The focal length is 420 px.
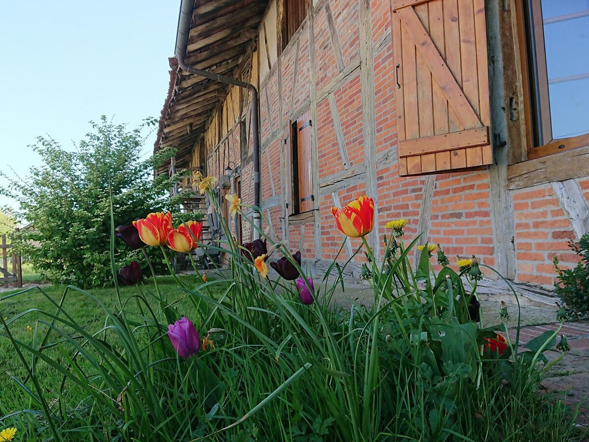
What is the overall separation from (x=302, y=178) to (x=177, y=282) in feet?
17.4

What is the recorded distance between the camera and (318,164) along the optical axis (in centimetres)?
555

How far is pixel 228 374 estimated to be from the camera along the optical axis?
1.02 meters

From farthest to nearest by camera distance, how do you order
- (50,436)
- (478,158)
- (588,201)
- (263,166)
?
1. (263,166)
2. (478,158)
3. (588,201)
4. (50,436)

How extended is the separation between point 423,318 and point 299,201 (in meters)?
5.47

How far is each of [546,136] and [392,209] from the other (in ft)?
4.80

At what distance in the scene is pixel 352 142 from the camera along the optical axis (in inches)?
184

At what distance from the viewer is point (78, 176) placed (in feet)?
21.8

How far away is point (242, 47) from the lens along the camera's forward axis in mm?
8867

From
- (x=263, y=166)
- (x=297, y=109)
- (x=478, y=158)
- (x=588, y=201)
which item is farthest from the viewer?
(x=263, y=166)

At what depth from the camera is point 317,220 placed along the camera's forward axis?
220 inches

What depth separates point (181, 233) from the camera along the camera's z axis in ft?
3.55

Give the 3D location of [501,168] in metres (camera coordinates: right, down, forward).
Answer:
(1.45, -0.37, 2.94)

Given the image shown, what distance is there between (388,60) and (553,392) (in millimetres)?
3373

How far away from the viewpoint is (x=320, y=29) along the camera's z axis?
538 centimetres

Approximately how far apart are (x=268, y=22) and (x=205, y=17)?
4.21 ft

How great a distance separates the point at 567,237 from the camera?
2535 mm

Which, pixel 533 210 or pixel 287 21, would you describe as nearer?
pixel 533 210

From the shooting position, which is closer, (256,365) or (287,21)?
(256,365)

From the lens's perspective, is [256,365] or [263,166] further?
[263,166]

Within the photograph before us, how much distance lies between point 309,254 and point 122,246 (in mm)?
2848

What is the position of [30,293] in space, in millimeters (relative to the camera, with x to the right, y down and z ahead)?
(-3931, 1086, 6238)

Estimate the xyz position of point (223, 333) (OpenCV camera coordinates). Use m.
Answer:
(-0.23, 0.37, 1.36)
